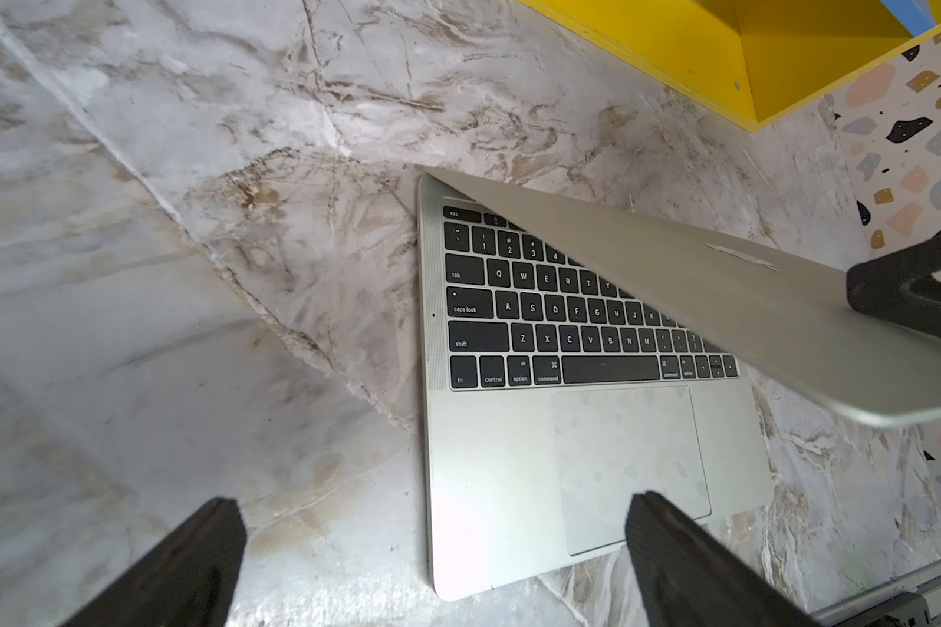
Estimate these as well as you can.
Is my end effector aligned on the laptop at (x=595, y=314) inside 0.05 metres? Answer in JSON.
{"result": false}

